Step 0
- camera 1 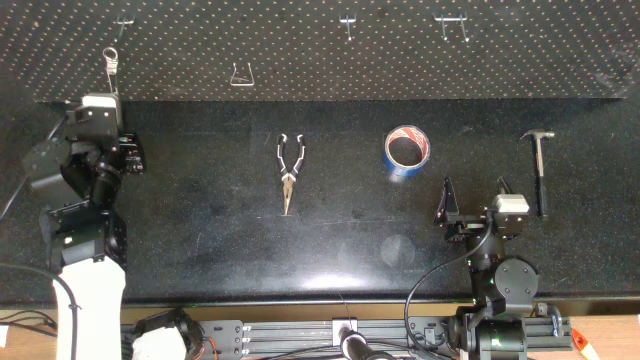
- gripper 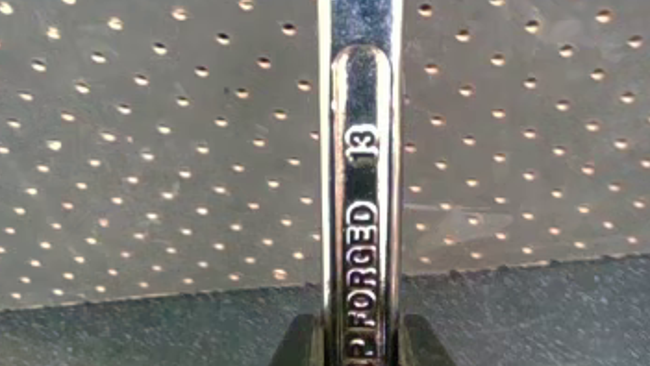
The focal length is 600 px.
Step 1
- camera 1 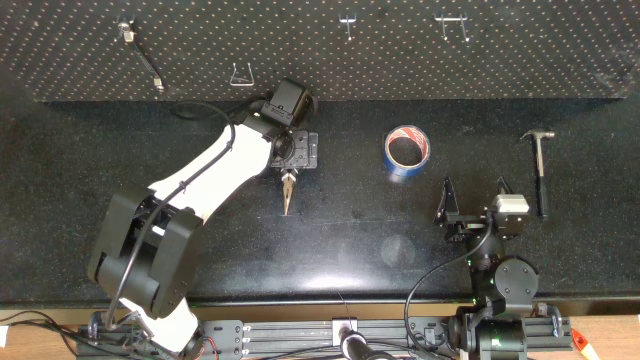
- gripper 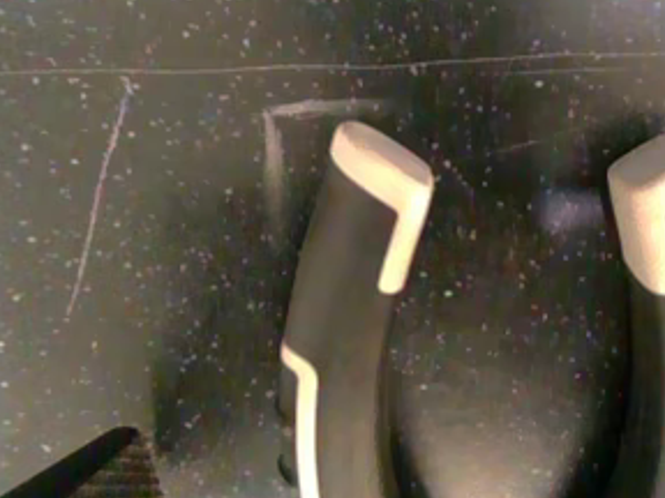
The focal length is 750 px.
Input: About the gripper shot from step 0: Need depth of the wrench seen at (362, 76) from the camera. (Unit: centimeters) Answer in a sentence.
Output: The camera depth at the wrench seen at (362, 76) is 7.5 centimetres.
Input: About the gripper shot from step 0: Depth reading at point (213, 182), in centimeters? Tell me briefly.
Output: The range from the camera to point (213, 182) is 28.2 centimetres.
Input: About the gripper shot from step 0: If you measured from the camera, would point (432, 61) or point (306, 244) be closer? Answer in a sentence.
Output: In the depth comparison of point (432, 61) and point (306, 244), the closer one is point (432, 61).
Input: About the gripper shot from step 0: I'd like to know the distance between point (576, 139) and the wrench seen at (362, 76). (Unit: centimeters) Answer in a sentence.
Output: As the crow flies, point (576, 139) to the wrench seen at (362, 76) is 20.7 centimetres.
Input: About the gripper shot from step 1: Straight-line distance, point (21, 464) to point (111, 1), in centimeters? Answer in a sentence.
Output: Point (111, 1) lies at a distance from point (21, 464) of about 6.3 centimetres.
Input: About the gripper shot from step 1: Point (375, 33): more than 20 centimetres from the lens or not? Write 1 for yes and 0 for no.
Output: 0
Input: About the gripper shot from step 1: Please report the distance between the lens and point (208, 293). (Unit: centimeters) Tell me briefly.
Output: The z-distance from the camera to point (208, 293) is 10.1 centimetres.
